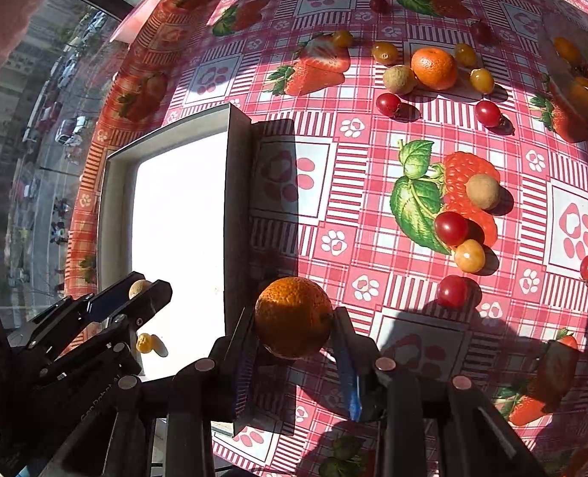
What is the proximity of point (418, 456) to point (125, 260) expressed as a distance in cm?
34.7

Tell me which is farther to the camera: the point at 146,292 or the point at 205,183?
the point at 205,183

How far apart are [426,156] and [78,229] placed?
0.409m

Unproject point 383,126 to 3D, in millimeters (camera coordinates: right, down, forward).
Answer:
(71, -90, 186)

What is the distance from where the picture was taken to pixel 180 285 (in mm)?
245

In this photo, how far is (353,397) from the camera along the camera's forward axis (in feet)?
0.215

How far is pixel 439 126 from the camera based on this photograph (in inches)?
6.64

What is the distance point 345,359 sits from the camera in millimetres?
80

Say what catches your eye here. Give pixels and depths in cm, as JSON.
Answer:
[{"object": "dimpled orange mandarin", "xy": [294, 317], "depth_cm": 10.3}]

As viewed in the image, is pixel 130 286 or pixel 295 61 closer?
pixel 130 286

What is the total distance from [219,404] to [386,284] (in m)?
0.145

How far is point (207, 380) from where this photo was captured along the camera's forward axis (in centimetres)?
6.7

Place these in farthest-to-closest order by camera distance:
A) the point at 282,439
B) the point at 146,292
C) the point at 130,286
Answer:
the point at 282,439, the point at 130,286, the point at 146,292

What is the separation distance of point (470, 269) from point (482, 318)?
0.140 ft

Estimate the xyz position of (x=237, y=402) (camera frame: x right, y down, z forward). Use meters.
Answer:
(-0.016, 0.048, 0.065)

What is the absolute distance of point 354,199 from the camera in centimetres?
19.1

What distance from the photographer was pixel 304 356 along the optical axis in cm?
10.8

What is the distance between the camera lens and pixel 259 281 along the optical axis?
0.708 feet
